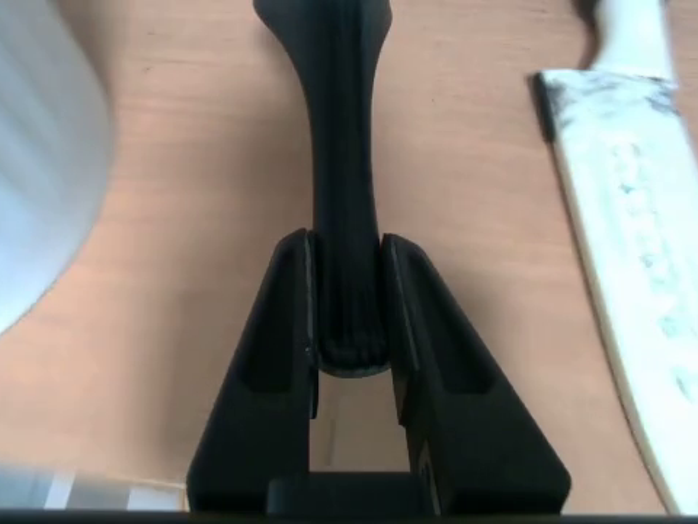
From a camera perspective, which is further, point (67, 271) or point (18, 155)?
point (67, 271)

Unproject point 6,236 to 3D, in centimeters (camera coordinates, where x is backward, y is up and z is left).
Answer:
(-13.9, 0.8, 10.6)

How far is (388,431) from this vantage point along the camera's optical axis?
0.542ft

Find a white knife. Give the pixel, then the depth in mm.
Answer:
(637, 262), 191 mm

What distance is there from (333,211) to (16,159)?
96 millimetres

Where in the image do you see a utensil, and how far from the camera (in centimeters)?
(345,131), 14.5 centimeters

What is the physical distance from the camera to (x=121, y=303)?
179 mm

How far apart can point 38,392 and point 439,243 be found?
0.164 m

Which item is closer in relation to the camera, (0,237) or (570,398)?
(0,237)

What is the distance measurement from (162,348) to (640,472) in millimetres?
178

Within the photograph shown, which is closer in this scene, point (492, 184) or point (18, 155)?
point (18, 155)

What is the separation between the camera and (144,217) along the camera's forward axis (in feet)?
0.618

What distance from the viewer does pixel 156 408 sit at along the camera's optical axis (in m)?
0.166

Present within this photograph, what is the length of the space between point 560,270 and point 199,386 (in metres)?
0.149

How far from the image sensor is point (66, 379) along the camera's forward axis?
166mm

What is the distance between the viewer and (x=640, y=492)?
17.4cm

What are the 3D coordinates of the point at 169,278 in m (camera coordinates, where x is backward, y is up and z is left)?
(-0.184, -0.007, 0.071)

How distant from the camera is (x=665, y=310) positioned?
0.184 m

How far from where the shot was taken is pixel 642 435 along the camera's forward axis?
171mm
